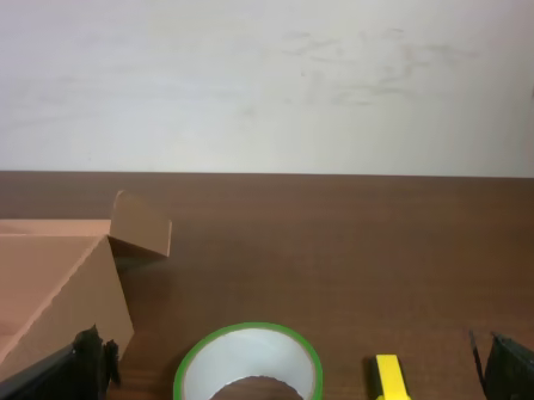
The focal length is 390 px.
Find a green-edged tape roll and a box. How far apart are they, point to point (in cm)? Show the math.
Green-edged tape roll: at (246, 350), depth ~ 27.3 cm
Box: at (20, 284), depth ~ 29.8 cm
Offset across the image ~ 18.3 cm
Depth offset = 29.8 - 27.3 = 2.5 cm
Distance = sqrt(offset across the image**2 + depth offset**2) = sqrt(18.3**2 + 2.5**2) = 18.5 cm
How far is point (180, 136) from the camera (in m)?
0.607
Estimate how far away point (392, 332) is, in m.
0.329
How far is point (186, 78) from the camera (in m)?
0.563
